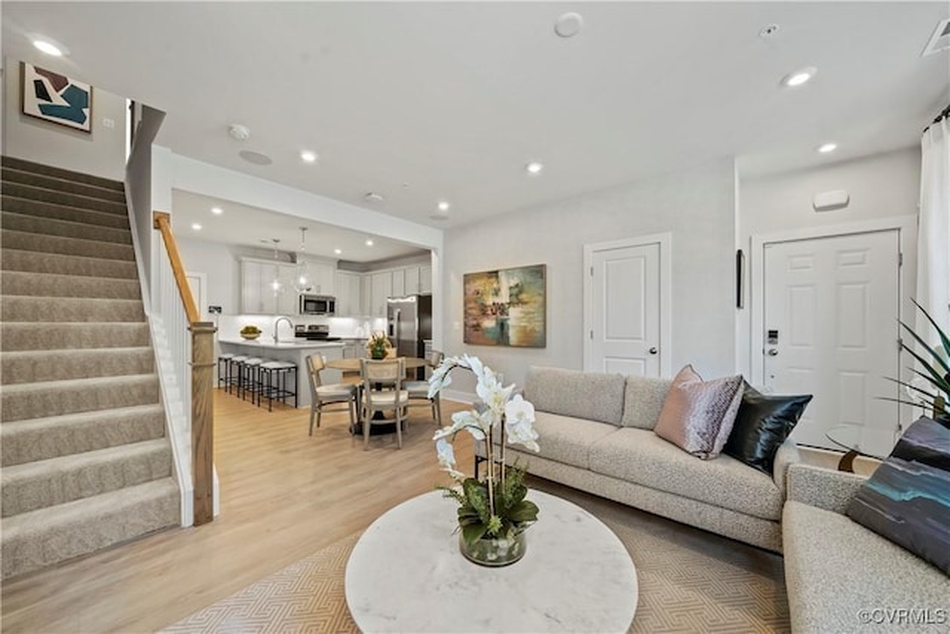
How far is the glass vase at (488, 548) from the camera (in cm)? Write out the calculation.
Opposite edges: (458, 549), (526, 547)
Actual size ≈ 23.0 cm
Size in pixels = √((526 - 458)² + (549 - 547)²) = 68 px
Focal length ≈ 360 px
Distance from the camera = focal length · actual size / size in pixels = 360 · 23.0 / 68 = 121.8 cm
